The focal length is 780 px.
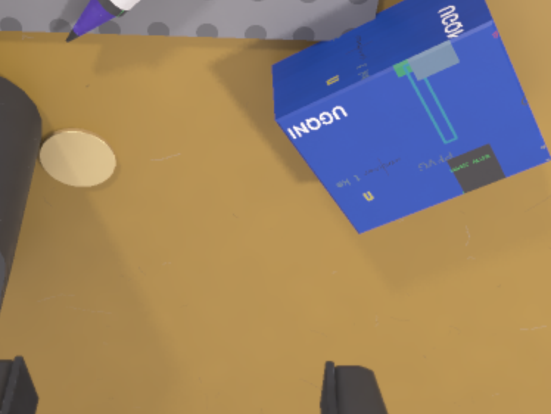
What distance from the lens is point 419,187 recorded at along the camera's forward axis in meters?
0.244

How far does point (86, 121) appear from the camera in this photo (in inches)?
10.06

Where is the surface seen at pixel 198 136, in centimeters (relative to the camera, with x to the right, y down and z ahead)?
(-2.6, -2.4, 26.2)

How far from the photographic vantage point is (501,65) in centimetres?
21.1

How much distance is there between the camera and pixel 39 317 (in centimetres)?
33.2

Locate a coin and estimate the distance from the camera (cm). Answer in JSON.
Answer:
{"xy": [77, 156], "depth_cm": 26.4}

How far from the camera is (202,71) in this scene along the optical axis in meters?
0.243

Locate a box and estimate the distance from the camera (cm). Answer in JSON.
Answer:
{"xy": [408, 106], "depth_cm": 22.0}

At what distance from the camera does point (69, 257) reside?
30.4 centimetres

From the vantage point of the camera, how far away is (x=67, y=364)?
359mm

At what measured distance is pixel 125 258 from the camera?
30.6 centimetres
